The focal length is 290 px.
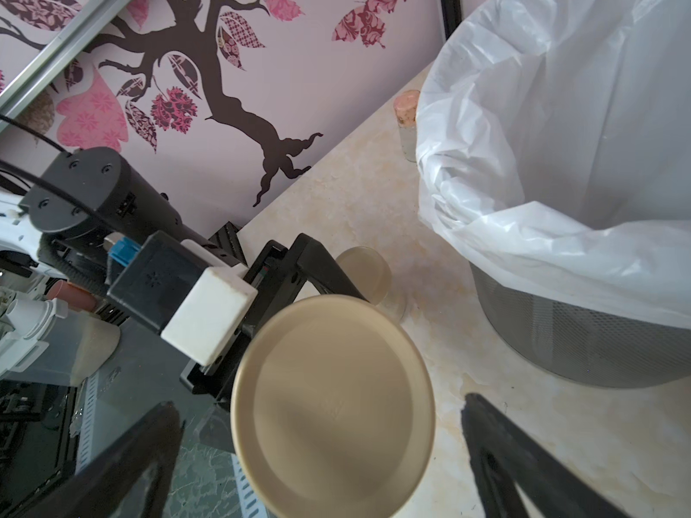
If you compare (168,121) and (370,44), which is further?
(370,44)

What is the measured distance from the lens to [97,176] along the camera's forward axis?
0.519ft

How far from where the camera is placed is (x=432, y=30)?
718 mm

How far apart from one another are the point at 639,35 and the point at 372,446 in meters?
0.341

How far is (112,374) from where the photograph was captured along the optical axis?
66.3cm

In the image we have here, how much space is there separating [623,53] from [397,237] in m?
0.330

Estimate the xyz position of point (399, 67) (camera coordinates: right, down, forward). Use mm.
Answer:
(133, -452, 734)

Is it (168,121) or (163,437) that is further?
(168,121)

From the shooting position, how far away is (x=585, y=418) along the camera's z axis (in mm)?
331

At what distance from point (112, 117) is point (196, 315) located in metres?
0.626

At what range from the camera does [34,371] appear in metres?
0.596

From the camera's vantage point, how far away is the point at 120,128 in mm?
526

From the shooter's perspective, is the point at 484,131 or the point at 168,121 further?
the point at 168,121

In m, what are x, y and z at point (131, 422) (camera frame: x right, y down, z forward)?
(-0.441, 0.313, 0.569)

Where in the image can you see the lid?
(334, 404)

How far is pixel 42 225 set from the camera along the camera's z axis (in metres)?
0.153

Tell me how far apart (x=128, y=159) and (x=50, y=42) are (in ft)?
0.652

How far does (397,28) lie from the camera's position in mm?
672
